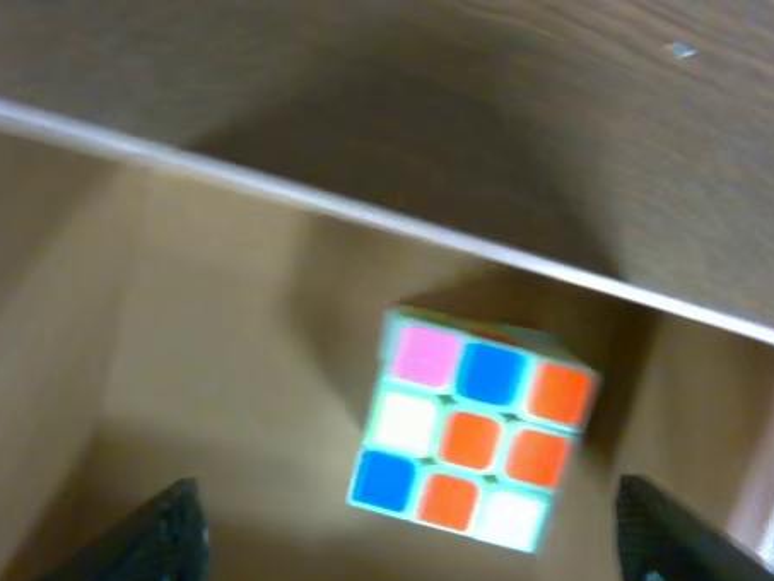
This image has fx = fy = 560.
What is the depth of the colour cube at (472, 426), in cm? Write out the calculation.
Physical size: about 5.7 cm
Edge pixels: (374, 402), (569, 451)
Size in pixels = sqrt((569 - 374)^2 + (451 - 402)^2) = 201 px
Depth = focal length * physical size / size in pixels = 560 * 5.7 / 201 = 15.9 cm
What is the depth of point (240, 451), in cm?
21.7
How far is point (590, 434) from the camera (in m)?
0.211
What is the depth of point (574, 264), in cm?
20.6
